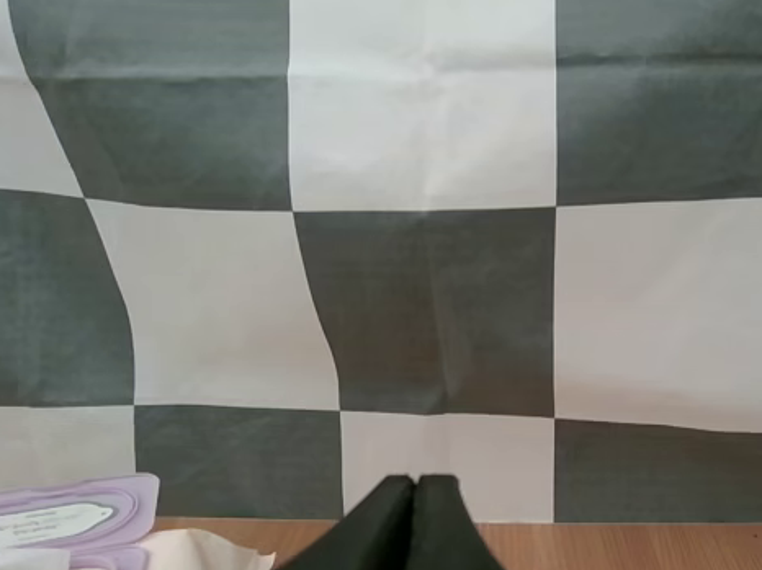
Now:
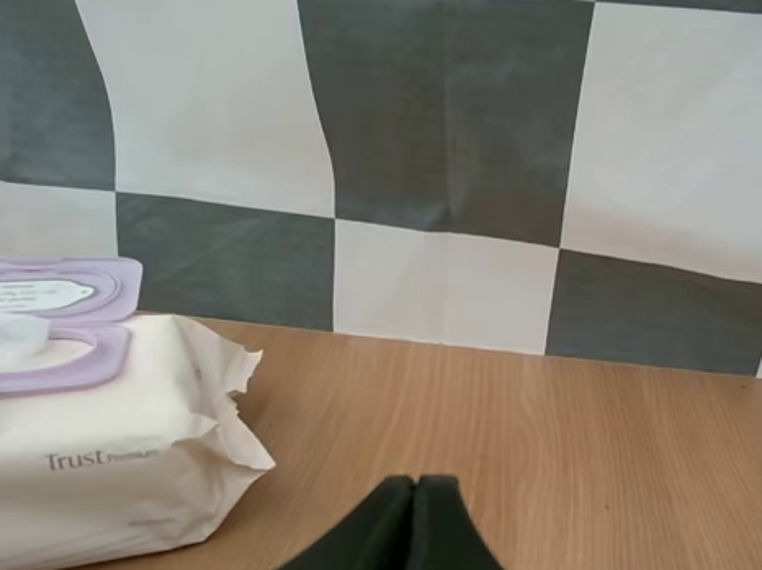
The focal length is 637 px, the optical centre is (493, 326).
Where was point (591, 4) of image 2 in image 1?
[552, 208]
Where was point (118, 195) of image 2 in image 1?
[136, 408]
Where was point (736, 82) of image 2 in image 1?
[693, 257]
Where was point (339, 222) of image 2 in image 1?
[344, 414]
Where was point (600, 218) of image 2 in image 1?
[591, 387]
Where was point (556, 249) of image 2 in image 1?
[552, 419]
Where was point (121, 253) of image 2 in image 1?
[139, 468]
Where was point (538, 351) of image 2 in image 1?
[547, 520]
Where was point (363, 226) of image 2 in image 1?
[367, 415]
